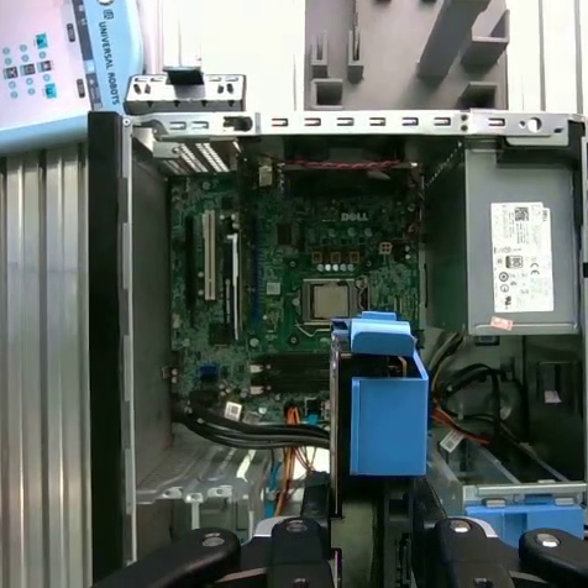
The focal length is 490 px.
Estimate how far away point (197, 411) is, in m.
0.415
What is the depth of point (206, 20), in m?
0.499
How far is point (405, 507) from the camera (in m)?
0.130
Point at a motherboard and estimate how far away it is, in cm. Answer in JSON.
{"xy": [282, 251], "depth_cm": 48.1}
